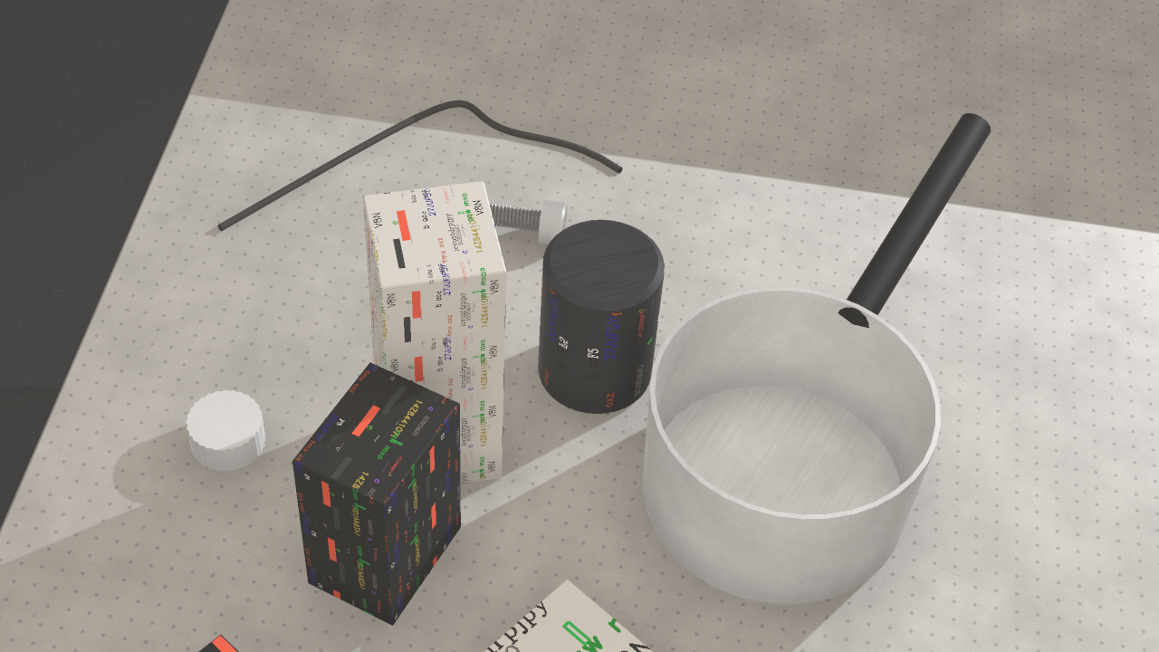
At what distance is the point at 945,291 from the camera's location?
1.240 m

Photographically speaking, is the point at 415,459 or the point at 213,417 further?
the point at 213,417

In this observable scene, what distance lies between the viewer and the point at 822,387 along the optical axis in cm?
116.4

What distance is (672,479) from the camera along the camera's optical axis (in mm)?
1041

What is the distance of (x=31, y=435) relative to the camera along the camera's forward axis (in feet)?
7.309

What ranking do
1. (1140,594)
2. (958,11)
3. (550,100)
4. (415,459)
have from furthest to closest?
1. (958,11)
2. (550,100)
3. (1140,594)
4. (415,459)

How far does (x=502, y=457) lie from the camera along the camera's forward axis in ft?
3.628

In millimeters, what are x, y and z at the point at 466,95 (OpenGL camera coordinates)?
(-84, 171, -1341)

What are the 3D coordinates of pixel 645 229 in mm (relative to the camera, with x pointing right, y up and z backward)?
(46, 67, -1263)

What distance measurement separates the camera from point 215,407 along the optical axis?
3.675ft

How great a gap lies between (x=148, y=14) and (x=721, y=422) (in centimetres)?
182.2

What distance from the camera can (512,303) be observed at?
121.4 centimetres

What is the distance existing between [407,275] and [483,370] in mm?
93

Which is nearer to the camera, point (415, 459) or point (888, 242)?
point (415, 459)

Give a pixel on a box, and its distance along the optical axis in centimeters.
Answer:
[379, 492], 96.1 centimeters

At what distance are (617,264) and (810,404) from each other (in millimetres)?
170

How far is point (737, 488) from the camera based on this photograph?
1.122 meters

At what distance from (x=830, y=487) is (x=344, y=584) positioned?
307 millimetres
